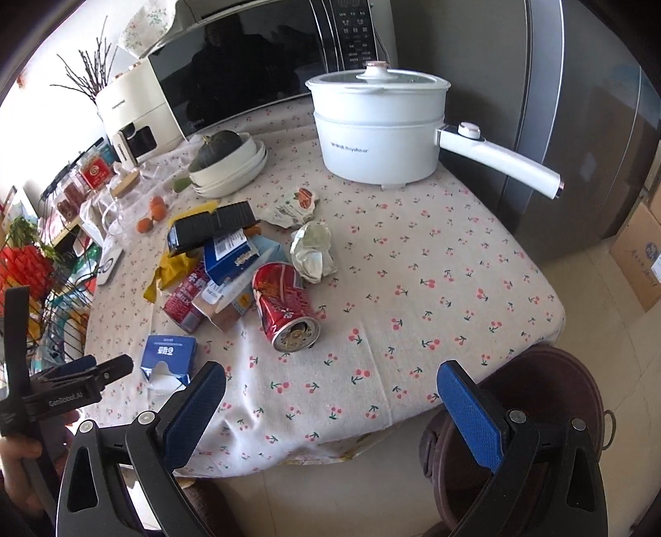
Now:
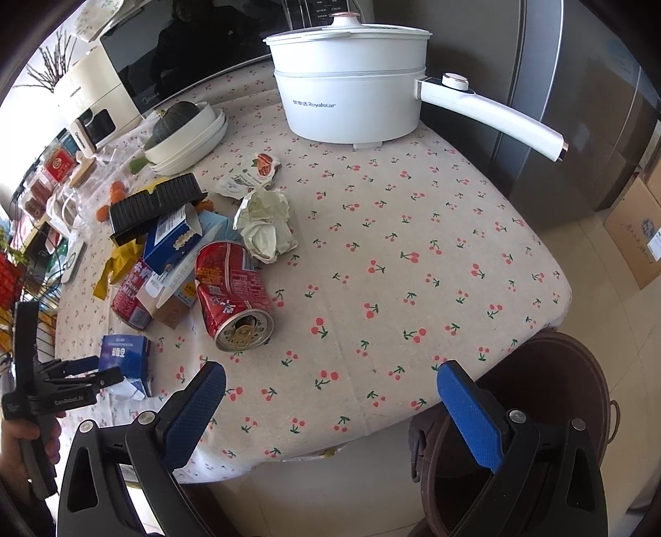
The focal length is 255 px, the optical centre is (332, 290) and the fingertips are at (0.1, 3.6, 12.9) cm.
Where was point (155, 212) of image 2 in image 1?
[214, 232]
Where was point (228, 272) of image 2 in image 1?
[283, 287]
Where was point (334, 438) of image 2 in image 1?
[365, 424]
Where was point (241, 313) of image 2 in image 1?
[297, 319]
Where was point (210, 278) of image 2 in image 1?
[269, 291]
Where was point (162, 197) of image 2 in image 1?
[222, 220]
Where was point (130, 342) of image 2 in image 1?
[179, 342]
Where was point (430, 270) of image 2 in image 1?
[444, 294]
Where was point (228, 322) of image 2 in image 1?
[286, 326]
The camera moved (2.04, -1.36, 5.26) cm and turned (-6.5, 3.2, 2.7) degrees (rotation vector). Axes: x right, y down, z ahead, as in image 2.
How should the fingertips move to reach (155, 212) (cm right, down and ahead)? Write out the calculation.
Same point in image 1: (214, 232)
Lens distortion: too large to triangulate
Estimated depth ≈ 19.2 cm
Right of the camera ≈ -16.8 cm
Down from the camera ≈ -7.4 cm
From the fingertips = (right, down, depth) - fingertips = (-16.8, -7.4, 19.2) - (0.1, 3.6, 12.9) = (-16.9, -11.0, 6.3) cm
Between the fingers? no
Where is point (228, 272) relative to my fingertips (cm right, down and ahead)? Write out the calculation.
Same point in image 1: (283, 287)
Lens distortion: too large to triangulate
Estimated depth ≈ 18.6 cm
Right of the camera ≈ -8.1 cm
Down from the camera ≈ -1.5 cm
From the fingertips = (right, down, depth) - fingertips = (-8.1, -1.5, 18.6) - (0.1, 3.6, 12.9) = (-8.2, -5.1, 5.7) cm
Between the fingers? no
